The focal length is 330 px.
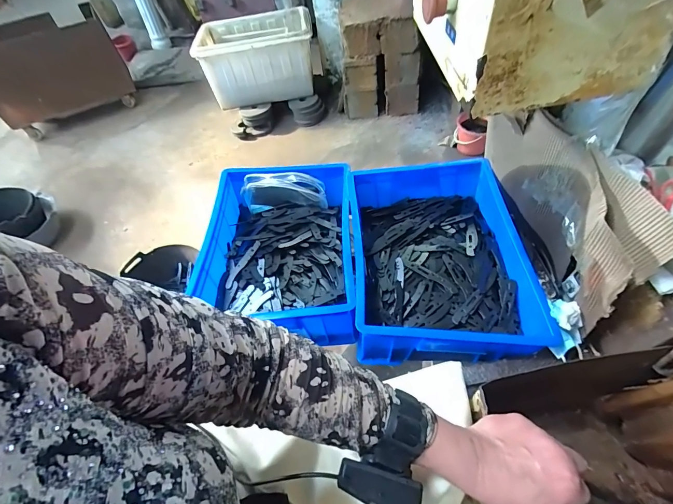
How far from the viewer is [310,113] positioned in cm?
217.0

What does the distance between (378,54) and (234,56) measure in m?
0.818

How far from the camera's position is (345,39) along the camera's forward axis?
1.919 meters

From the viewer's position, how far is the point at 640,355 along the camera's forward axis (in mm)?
374

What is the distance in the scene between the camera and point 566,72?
34.8 cm

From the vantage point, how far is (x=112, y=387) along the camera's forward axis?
0.189 m

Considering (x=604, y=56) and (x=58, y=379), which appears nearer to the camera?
(x=58, y=379)

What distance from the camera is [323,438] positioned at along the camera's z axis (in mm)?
295

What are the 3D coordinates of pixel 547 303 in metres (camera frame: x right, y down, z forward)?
(0.330, 0.081, 0.519)

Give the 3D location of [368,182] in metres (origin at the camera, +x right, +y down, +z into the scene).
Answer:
(0.075, -0.165, 0.784)

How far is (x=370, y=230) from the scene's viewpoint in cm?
74.2

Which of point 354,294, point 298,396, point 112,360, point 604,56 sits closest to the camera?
point 112,360

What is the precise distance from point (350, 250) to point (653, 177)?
0.434 meters

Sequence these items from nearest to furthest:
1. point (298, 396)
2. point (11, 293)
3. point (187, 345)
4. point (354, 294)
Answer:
point (11, 293), point (187, 345), point (298, 396), point (354, 294)

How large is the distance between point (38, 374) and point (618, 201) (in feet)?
1.815

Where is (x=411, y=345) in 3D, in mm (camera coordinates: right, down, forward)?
(121, 151, 537)

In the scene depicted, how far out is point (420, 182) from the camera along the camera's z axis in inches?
30.30

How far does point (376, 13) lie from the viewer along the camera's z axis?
1.860 meters

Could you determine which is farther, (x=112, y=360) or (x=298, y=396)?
(x=298, y=396)

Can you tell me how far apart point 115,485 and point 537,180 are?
627mm

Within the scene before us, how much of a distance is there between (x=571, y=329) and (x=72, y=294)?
0.608m

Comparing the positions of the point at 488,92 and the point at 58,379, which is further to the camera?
the point at 488,92

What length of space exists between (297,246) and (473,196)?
429 millimetres
